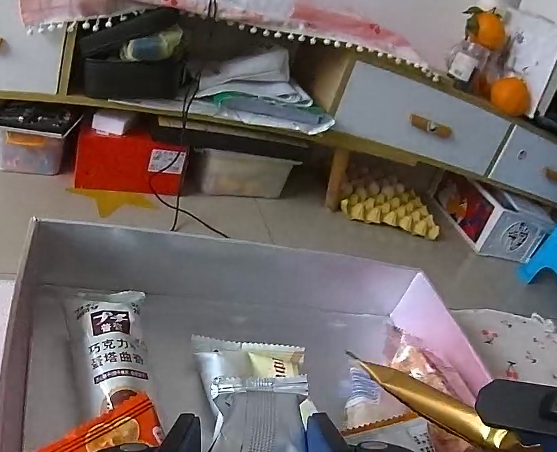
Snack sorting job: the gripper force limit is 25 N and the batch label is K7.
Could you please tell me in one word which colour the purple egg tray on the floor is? Yellow
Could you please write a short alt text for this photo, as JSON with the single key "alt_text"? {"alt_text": "Wrapped snacks in an open box, with a low cabinet and stored items behind it"}
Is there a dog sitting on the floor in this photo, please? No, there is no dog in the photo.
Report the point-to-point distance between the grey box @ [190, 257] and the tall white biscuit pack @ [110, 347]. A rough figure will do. It's about 9cm.
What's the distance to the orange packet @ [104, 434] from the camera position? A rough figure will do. Roughly 15cm from the viewpoint.
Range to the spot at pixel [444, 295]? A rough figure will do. The camera is 106cm from the spot at pixel [444, 295].
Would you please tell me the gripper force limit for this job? 25 N
